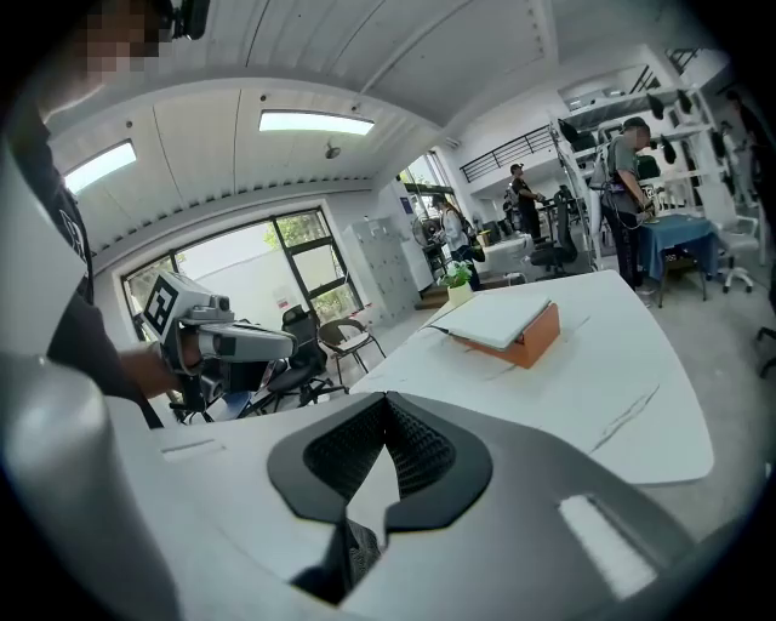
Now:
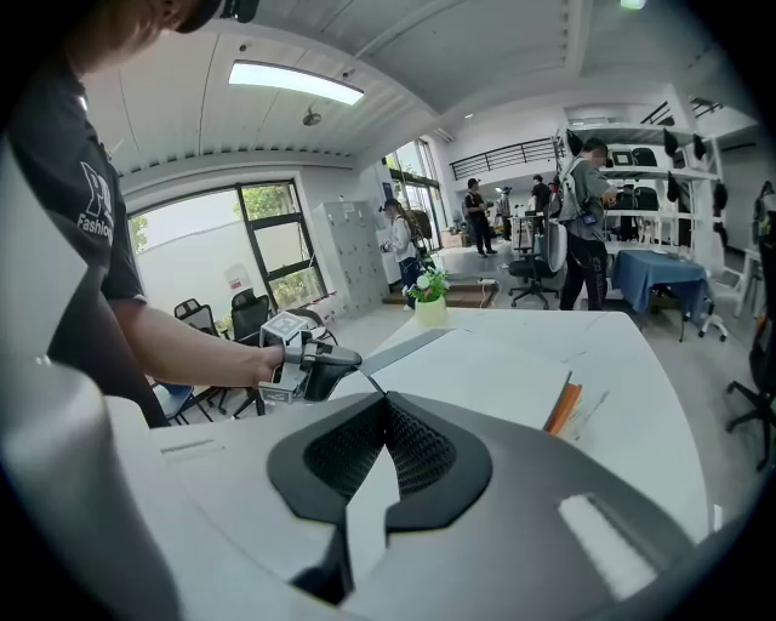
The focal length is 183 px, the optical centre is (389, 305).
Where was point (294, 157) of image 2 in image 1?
[318, 186]
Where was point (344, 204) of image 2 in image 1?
[370, 223]
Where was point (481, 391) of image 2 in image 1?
[494, 315]
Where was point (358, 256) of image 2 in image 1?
[388, 268]
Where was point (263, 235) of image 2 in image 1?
[301, 259]
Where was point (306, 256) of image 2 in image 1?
[340, 274]
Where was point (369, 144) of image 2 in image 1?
[383, 166]
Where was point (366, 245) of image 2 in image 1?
[394, 257]
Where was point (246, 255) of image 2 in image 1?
[288, 277]
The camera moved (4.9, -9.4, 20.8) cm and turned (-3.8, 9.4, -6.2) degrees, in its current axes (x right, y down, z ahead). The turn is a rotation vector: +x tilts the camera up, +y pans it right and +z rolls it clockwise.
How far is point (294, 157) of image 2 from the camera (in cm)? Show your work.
Same point in image 1: (318, 186)
Lens distortion: too large to triangulate
Estimated depth: about 220.8 cm
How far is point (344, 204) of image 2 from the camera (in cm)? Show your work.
Same point in image 1: (370, 223)
Lens distortion: too large to triangulate
Estimated depth: about 265.0 cm
